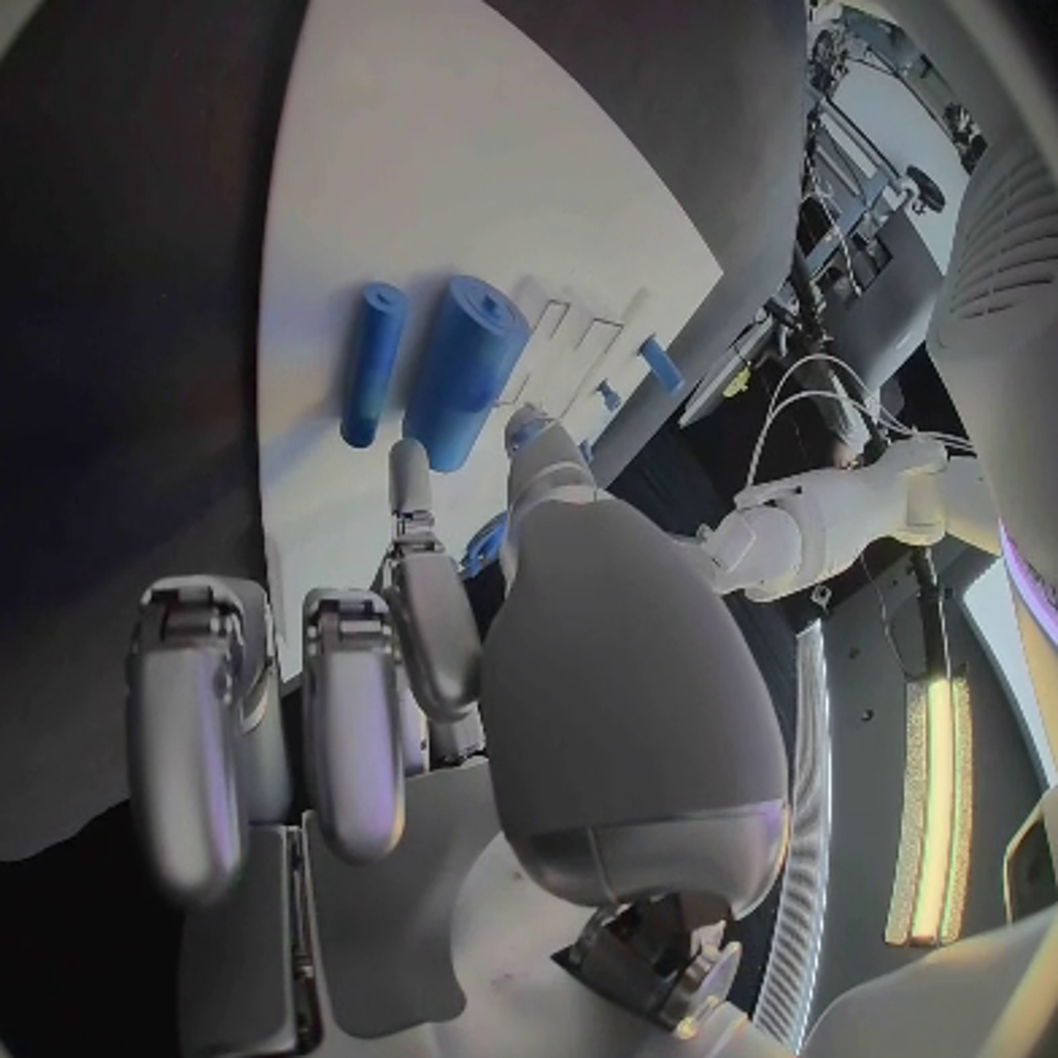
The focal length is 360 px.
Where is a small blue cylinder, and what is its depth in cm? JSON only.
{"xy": [476, 338], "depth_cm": 11.1}
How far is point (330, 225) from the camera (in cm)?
7.5
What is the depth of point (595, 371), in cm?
24.4
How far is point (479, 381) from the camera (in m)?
0.122
